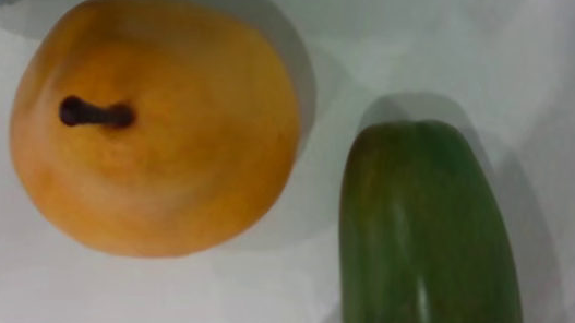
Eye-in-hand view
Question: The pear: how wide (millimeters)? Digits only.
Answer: 78

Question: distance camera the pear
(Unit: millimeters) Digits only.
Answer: 145

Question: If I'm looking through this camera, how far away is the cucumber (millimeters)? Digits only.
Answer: 164

